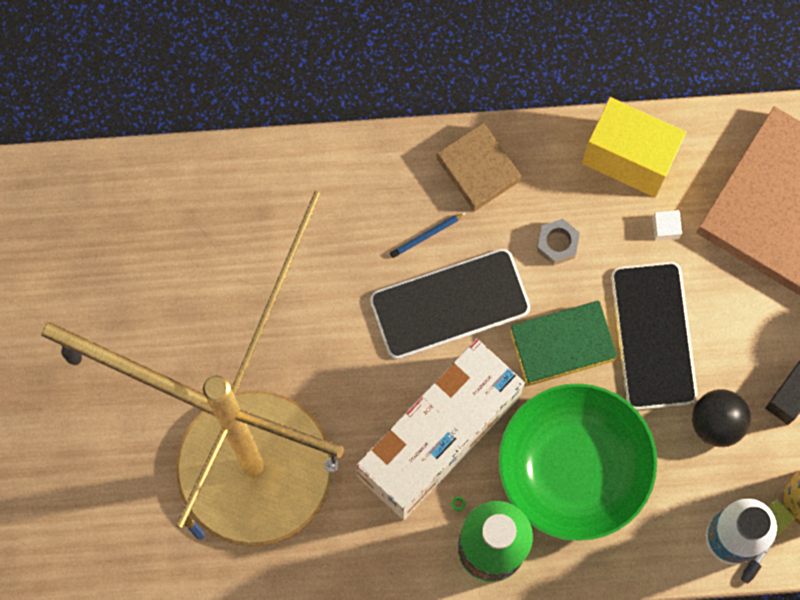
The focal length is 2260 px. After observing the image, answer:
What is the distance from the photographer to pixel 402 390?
2.218 m

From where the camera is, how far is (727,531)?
2.086 metres

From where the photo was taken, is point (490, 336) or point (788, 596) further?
point (788, 596)

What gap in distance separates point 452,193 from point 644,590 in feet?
1.430

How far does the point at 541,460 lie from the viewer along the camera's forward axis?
2.201m

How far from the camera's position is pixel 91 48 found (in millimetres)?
3219

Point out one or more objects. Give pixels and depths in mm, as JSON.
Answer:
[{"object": "block", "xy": [667, 225], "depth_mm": 2228}, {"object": "bowl", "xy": [578, 461], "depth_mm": 2200}]

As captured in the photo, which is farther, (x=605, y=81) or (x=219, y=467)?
(x=605, y=81)

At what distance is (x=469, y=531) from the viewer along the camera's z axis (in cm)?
206.0

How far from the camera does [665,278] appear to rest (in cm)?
223.3

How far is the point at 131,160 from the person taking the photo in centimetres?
226.4

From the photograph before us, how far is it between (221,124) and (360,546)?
3.747 ft

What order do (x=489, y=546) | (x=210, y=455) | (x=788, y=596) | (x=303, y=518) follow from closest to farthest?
(x=210, y=455), (x=489, y=546), (x=303, y=518), (x=788, y=596)

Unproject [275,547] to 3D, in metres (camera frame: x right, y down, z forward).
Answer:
(-0.121, 0.240, 2.187)

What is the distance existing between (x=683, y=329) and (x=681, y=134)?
19.3 centimetres

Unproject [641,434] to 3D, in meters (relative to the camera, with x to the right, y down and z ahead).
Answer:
(0.233, 0.130, 2.179)

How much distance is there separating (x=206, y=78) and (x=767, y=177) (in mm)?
1185

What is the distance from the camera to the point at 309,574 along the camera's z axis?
7.159 feet
